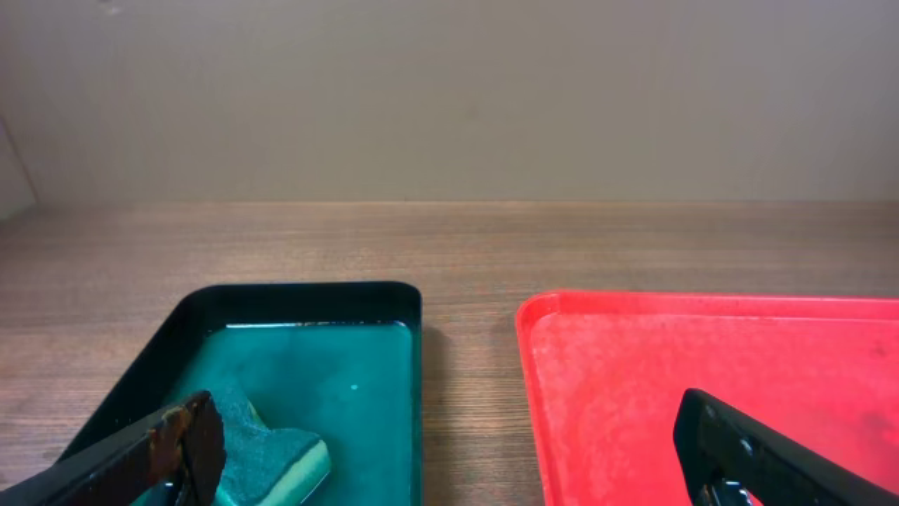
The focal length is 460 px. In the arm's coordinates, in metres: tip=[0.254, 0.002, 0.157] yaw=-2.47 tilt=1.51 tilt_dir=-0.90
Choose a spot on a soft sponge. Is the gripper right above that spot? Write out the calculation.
Soft sponge: at (278, 461)
Where the gripper would land: below the image
Gap right in the image ≈ -0.086 m
Gap up in the image ≈ 0.084 m
Image right, in the arm's axes = (cos(yaw), sin(yaw)) = (cos(-2.47), sin(-2.47)) = (-0.783, -0.622)
Image up, in the arm's axes = (-sin(yaw), cos(yaw)) = (0.622, -0.783)
Move = gap right × image right + gap up × image up = -0.086 × (-0.783, -0.622) + 0.084 × (0.622, -0.783) = (0.120, -0.012) m
Target = tip + move = (0.254, 0.002) + (0.120, -0.012) = (0.374, -0.010) m
Distance to move = √(0.120² + (-0.012)²) = 0.121 m
Lined up (within 0.02 m)? 0.121 ≥ 0.02, so no
